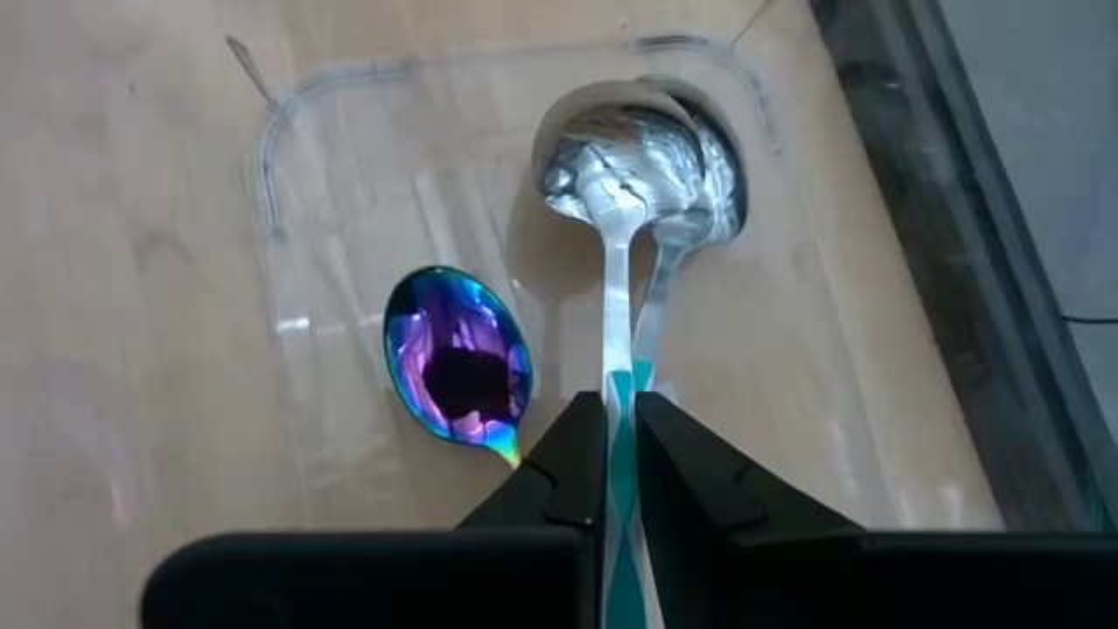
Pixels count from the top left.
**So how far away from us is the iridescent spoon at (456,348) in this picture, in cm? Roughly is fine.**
12 cm

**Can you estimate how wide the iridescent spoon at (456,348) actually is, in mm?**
33 mm

